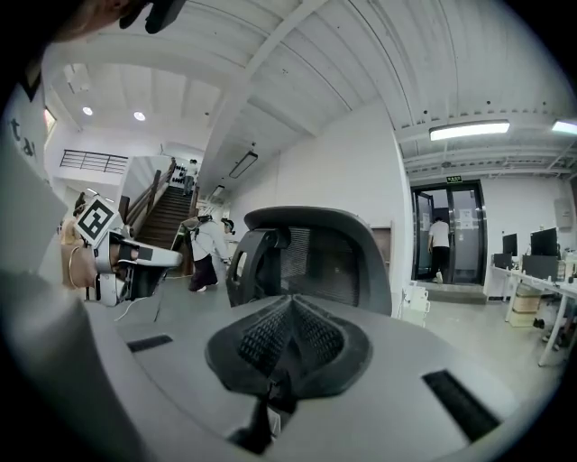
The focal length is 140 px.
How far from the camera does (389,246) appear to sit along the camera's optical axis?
1007 mm

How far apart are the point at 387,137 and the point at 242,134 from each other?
2.258 metres

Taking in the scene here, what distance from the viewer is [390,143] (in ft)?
3.524

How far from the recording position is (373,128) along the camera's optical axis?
1.210 metres

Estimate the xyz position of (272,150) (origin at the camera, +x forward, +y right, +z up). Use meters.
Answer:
(2.540, -0.383, 1.614)

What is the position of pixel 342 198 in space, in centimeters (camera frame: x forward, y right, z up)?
(147.5, 57.6, 35.5)

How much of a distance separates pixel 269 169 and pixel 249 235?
295.7 cm

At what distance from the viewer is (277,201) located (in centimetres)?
241.9

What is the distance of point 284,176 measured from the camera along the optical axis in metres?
2.356

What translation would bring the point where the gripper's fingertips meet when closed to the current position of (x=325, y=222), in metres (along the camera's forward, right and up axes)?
(0.060, 0.049, 0.062)

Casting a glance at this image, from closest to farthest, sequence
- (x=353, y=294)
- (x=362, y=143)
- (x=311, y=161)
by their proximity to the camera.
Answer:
(x=353, y=294) → (x=362, y=143) → (x=311, y=161)

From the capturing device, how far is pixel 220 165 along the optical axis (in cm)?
310.4

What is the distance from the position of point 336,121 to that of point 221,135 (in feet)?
5.820

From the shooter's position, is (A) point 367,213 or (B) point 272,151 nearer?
(A) point 367,213

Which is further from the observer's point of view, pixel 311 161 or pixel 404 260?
pixel 311 161

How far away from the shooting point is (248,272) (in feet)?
0.563

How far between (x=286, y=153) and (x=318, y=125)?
0.842 m

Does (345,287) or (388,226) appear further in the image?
(388,226)

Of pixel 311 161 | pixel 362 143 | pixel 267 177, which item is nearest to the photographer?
pixel 362 143

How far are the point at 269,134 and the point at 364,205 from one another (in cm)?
200.3

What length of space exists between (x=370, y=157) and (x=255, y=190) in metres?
2.595

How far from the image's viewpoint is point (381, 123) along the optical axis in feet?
3.717

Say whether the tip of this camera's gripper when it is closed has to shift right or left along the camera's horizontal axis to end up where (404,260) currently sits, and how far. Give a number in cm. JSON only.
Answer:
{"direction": "right", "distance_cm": 95.8}

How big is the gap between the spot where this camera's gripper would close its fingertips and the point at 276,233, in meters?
0.109

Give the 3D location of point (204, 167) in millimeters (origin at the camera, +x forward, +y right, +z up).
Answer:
(2749, -2071, 1470)

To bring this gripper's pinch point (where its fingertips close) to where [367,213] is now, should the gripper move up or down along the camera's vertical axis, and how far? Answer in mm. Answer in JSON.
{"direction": "up", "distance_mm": 210}

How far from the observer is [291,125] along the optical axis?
1881mm
